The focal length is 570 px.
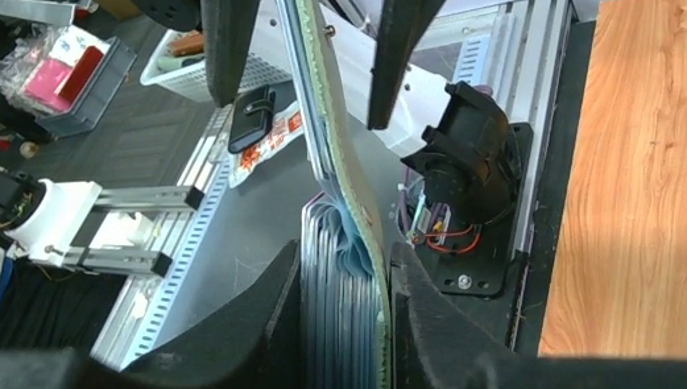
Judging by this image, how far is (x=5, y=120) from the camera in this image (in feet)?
12.290

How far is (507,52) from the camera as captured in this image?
68.3cm

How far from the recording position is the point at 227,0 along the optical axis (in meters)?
0.139

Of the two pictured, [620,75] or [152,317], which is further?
[152,317]

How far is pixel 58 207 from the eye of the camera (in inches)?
38.28

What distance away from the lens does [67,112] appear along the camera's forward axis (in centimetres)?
340.8

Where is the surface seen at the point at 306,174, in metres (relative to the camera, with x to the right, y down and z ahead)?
(-0.047, -0.027, 0.759)

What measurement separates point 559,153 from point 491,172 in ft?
0.410

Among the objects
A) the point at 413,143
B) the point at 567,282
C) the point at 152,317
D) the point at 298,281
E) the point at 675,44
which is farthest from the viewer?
the point at 152,317

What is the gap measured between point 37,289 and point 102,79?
9.253 ft

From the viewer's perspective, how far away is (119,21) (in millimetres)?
4051

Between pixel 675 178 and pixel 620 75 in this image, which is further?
pixel 620 75

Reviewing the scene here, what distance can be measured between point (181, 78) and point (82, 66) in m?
2.887

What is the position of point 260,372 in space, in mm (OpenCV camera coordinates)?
(-12, 25, 82)

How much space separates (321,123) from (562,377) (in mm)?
96

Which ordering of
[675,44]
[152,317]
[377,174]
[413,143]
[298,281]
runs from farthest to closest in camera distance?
[152,317] → [377,174] → [675,44] → [413,143] → [298,281]

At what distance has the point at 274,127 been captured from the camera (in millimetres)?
846

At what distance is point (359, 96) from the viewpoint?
444 millimetres

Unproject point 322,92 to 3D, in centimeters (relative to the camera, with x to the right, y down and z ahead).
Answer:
(-0.4, -2.2, 12.2)

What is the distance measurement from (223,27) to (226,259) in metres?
0.645

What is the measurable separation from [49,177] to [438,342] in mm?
3768

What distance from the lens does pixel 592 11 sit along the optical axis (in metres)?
0.694

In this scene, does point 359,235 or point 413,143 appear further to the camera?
point 413,143
